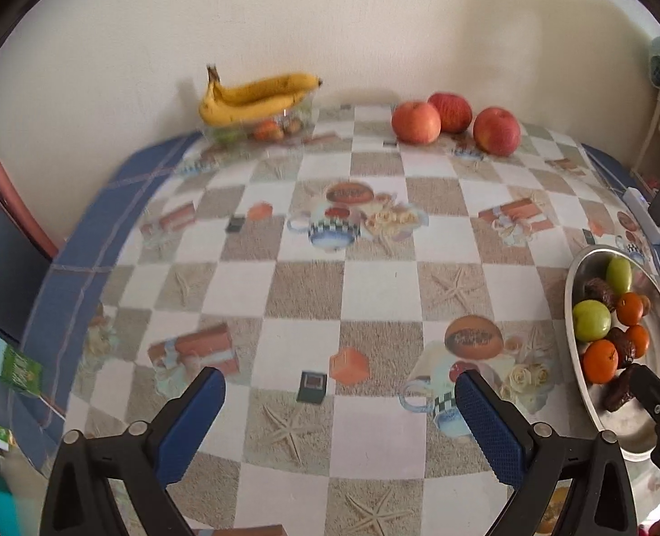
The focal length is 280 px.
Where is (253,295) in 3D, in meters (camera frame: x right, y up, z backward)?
(-0.070, -0.024, -0.247)

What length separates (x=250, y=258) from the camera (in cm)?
27.3

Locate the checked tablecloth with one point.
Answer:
[306, 286]

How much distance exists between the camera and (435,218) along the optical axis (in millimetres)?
277

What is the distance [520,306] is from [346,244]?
0.178 metres

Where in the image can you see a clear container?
(261, 129)

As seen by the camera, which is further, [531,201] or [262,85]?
[262,85]

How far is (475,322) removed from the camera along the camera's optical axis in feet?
0.677

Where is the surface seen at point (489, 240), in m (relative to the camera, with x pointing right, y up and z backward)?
(0.166, 0.032, -0.254)

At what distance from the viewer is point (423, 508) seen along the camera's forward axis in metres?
0.127

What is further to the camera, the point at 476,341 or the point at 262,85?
the point at 262,85

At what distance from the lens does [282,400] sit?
188mm

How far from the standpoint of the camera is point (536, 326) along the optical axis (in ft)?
0.638

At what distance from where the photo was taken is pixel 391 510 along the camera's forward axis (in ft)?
0.427

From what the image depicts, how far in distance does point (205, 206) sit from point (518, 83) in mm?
599

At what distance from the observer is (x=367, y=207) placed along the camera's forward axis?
0.969ft

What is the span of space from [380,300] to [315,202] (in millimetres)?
141

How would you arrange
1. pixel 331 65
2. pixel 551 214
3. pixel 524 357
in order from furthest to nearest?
pixel 331 65 → pixel 551 214 → pixel 524 357

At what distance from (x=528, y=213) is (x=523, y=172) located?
97mm
